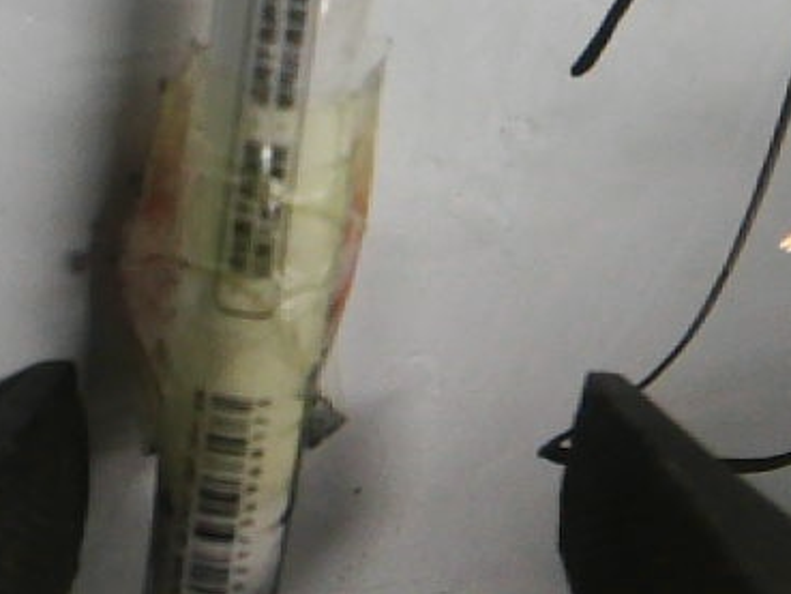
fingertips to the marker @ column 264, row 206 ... 3.3 centimeters
